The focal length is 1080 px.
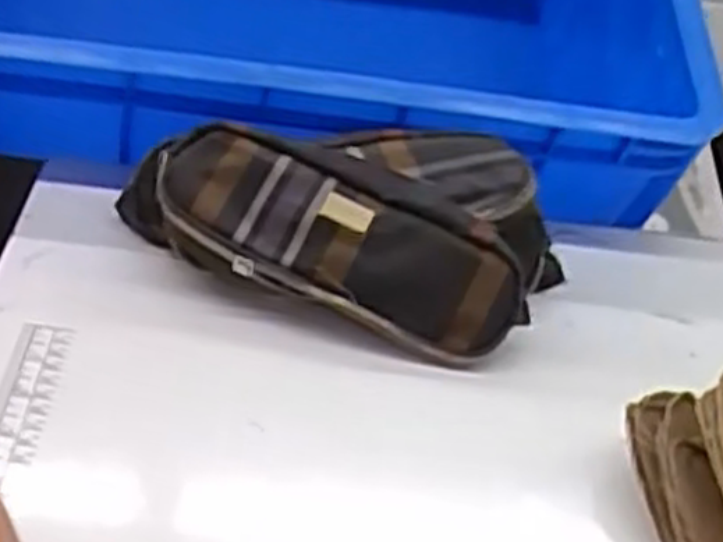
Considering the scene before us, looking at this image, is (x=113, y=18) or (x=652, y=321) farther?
(x=113, y=18)

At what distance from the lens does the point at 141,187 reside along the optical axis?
0.565m

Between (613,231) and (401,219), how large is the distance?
195mm

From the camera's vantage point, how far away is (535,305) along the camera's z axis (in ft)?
1.895

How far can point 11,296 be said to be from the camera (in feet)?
1.643

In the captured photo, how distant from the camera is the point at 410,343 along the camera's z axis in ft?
1.701

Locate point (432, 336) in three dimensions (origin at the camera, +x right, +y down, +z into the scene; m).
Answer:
(0.032, 0.030, 0.518)

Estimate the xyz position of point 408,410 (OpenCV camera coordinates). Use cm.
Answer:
(2.1, 6.3, 50.5)

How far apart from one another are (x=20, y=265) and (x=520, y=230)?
249 mm

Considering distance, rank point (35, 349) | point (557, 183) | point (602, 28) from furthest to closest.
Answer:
point (602, 28), point (557, 183), point (35, 349)

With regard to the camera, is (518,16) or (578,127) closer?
(578,127)

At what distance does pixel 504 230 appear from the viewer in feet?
1.771

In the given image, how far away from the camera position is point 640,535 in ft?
1.424

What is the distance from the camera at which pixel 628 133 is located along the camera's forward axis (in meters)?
0.620

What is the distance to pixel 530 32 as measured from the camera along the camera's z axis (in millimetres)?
898

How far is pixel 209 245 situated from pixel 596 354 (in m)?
0.200

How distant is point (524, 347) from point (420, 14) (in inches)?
17.11

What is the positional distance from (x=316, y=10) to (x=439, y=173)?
389 mm

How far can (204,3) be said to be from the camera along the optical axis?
2.885 feet

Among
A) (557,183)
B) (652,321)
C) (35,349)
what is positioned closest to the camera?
(35,349)

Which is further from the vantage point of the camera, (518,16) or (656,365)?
(518,16)

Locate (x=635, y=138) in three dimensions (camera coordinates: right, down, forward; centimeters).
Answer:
(15.2, -7.5, 62.4)

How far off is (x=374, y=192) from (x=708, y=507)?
20.2cm
